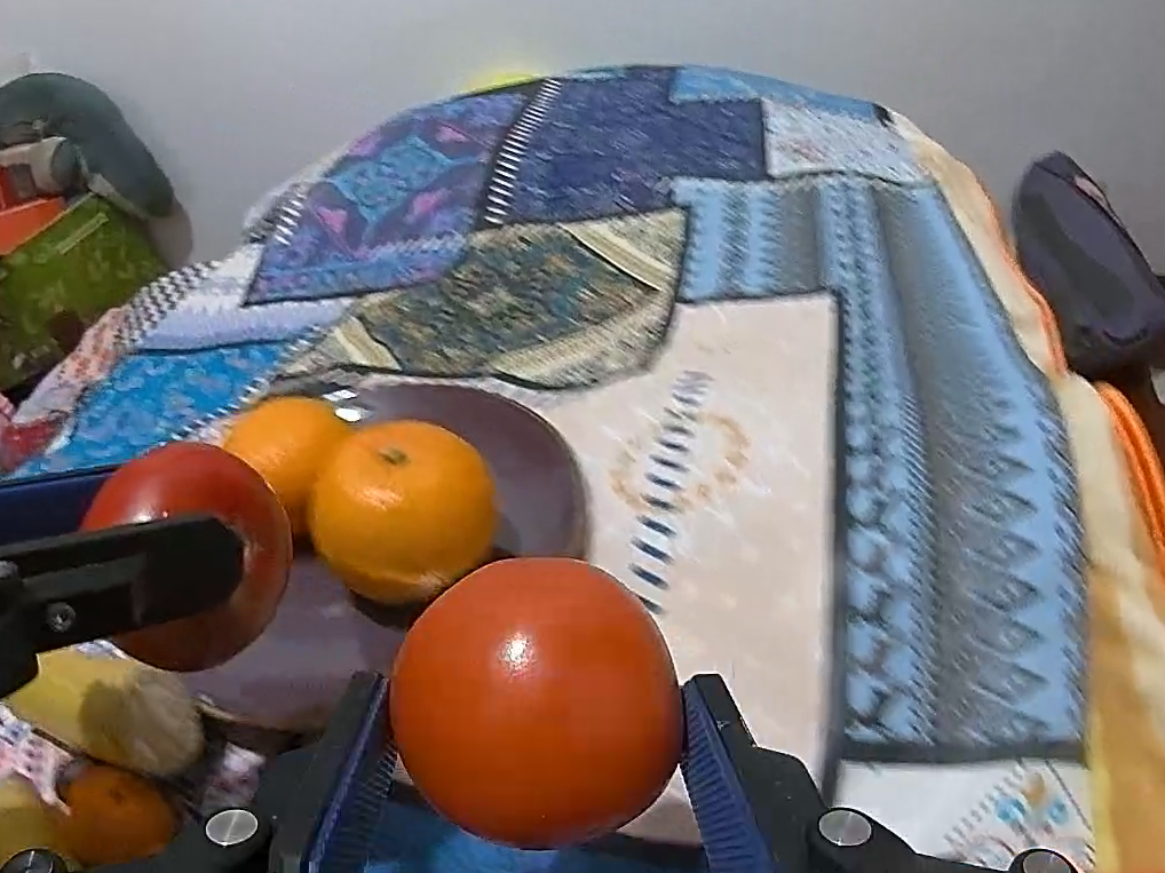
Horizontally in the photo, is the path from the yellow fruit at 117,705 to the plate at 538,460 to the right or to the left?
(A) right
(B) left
(A)

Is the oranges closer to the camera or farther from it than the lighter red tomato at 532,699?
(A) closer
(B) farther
(B)

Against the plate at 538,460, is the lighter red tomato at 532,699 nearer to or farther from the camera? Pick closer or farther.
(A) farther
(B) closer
(B)

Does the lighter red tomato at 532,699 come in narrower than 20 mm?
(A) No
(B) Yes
(A)

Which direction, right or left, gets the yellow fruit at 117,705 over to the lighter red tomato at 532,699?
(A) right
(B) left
(A)

